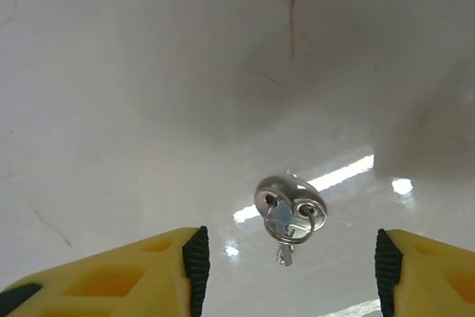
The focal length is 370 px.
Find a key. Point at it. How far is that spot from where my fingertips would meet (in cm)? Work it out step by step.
Where the fingertips would meet: at (292, 246), depth ≈ 9.4 cm
Key: at (289, 214), depth ≈ 11.9 cm
Forward = object depth − fingertip depth = 11.9 − 9.4 = 2.5 cm
Right of the fingertips ≈ -0.1 cm
Down from the fingertips ≈ -0.1 cm
Distance = √(forward² + right² + down²) = √(2.5² + (-0.1)² + (-0.1)²) = 2.5 cm
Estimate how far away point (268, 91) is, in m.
0.105
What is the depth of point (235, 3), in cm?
9.7
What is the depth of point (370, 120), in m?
0.103
